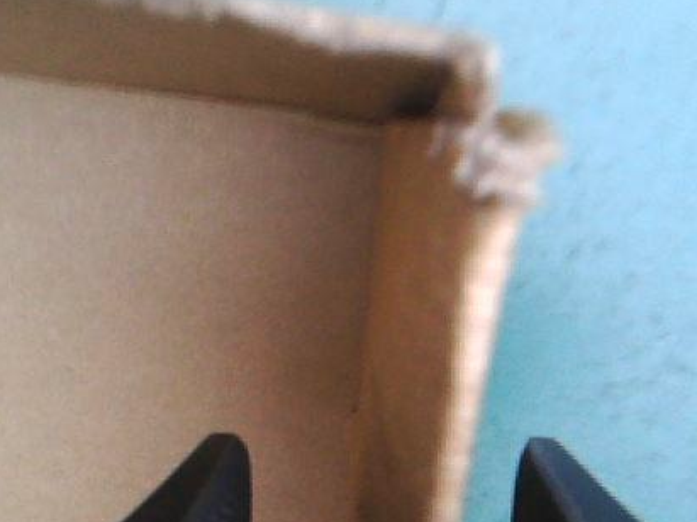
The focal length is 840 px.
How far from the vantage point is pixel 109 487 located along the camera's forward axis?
185 millimetres

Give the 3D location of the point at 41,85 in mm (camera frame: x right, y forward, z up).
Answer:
(-62, 172, 35)

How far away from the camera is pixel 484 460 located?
0.596 ft

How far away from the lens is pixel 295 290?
6.96 inches

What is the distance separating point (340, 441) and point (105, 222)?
0.223 feet

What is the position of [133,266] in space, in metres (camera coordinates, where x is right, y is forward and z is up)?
(-0.045, 0.177, -0.001)

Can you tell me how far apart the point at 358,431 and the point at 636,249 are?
70mm

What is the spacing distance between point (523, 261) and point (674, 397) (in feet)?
0.146

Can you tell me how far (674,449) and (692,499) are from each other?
12mm

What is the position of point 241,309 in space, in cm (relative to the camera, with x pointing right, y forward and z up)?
(-2.3, 17.8, -1.0)

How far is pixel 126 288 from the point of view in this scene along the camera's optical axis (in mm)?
178

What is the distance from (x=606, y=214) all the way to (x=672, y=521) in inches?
2.77

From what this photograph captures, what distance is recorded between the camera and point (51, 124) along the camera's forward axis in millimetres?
173

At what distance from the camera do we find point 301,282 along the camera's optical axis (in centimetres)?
17.7

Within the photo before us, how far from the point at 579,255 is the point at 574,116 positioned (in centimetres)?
2.9

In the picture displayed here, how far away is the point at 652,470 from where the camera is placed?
0.594ft

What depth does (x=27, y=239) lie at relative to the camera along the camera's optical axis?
0.177 meters

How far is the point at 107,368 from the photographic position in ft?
0.594
